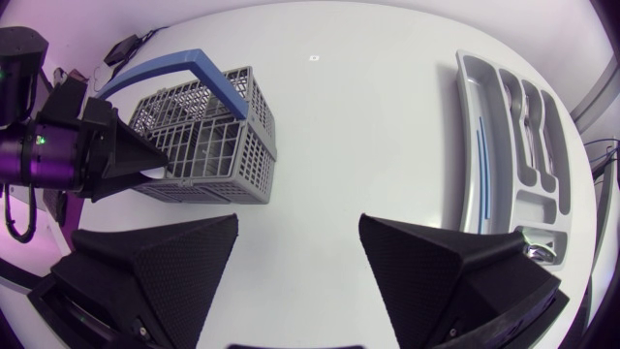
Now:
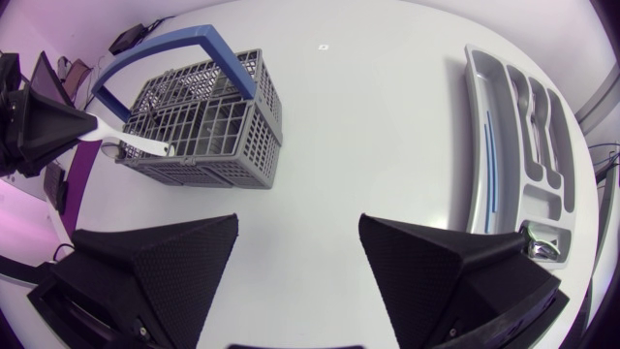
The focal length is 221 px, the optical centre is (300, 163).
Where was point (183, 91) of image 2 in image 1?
[177, 110]
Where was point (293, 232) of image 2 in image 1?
[290, 244]
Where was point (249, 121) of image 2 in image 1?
[243, 142]
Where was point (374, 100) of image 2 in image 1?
[366, 110]
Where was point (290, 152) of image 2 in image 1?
[285, 164]
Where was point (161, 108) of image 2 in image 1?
[156, 128]
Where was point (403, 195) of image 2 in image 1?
[396, 204]
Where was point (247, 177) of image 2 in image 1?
[244, 195]
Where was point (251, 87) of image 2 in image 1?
[243, 108]
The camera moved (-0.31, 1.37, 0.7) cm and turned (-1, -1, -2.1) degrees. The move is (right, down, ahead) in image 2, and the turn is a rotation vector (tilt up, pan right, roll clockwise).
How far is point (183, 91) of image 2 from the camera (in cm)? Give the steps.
Match in image 1: (177, 110)
Lens distortion: too large to triangulate
Estimated depth ≈ 24.9 cm
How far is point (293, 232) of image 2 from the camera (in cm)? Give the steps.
Match in image 1: (290, 244)
Lens distortion: small
Without the rotation = (290, 244) rotated by (1, 1, 2.1) degrees = (291, 239)
Parallax in y = 239 − 232 = 7 px, too small to triangulate
Estimated depth ≈ 27.4 cm
